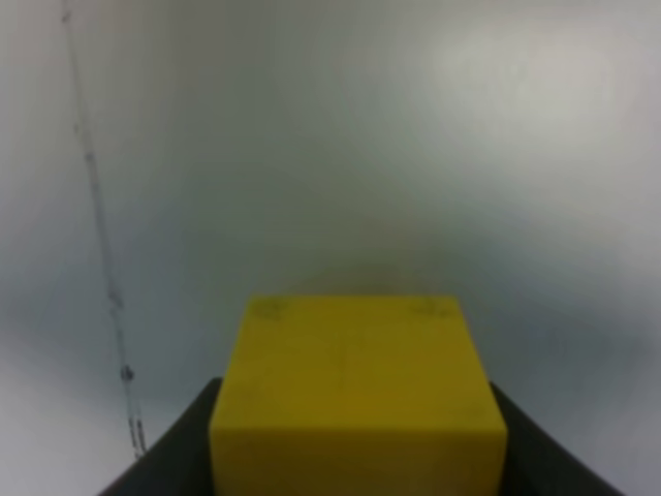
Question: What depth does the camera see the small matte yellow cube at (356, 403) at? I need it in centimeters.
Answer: Estimated at 10.1 centimeters.

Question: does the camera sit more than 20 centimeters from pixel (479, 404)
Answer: no

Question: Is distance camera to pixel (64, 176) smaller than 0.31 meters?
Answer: yes

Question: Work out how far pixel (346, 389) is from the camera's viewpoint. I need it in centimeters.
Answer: Roughly 10.4 centimeters.

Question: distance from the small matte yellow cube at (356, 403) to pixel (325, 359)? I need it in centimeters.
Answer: It's about 1.3 centimeters.

